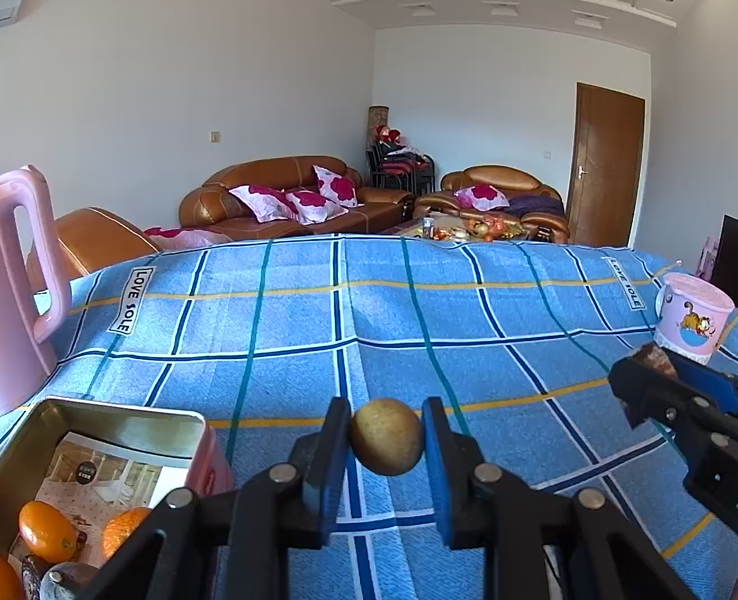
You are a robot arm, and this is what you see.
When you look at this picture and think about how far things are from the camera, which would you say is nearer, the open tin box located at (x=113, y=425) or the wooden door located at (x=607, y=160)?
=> the open tin box
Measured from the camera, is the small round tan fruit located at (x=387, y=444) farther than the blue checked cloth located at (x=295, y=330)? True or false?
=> false
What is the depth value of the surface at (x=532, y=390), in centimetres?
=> 24.3 centimetres
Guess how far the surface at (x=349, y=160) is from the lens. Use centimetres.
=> 392.1 centimetres
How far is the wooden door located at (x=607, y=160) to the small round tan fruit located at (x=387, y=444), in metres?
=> 4.440 metres
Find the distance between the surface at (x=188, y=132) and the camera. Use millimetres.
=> 2083 millimetres
